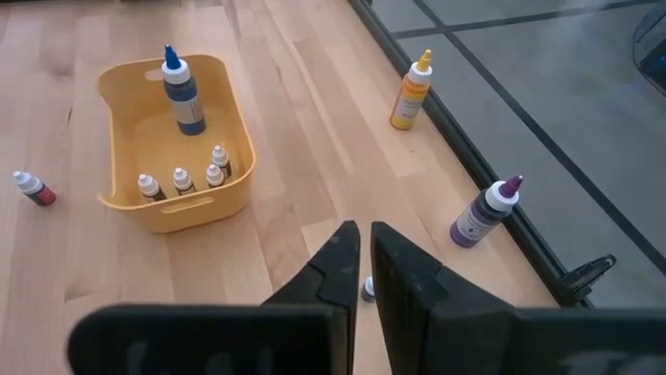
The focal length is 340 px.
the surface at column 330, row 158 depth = 0.45 m.
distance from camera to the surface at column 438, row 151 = 0.48 m.
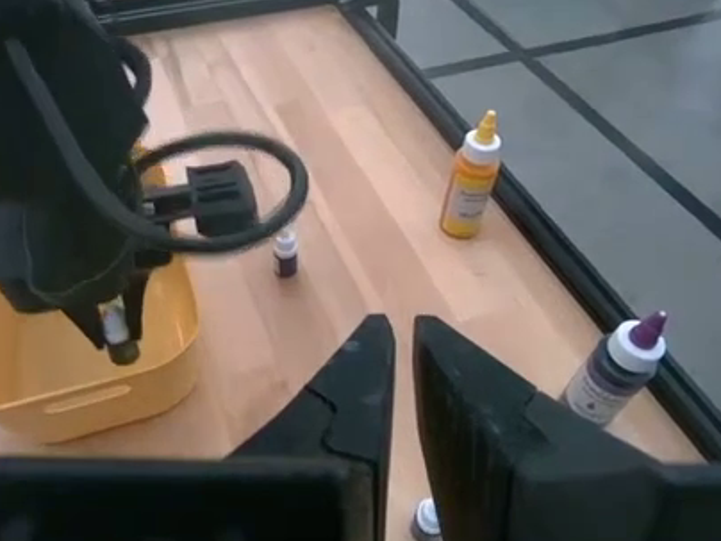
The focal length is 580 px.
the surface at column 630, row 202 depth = 1.78 m.
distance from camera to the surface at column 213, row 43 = 0.68 m.
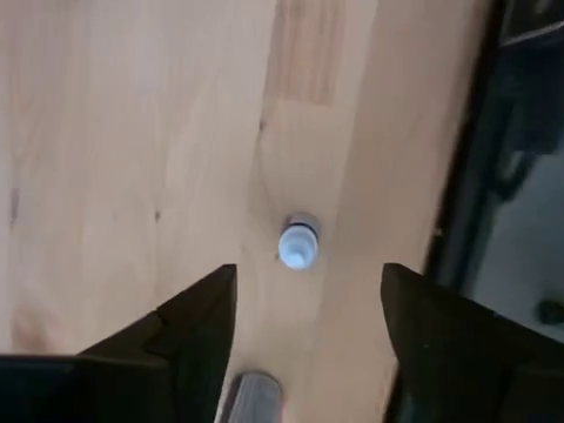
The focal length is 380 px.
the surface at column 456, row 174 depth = 0.20 m.
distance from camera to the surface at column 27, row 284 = 0.22 m.
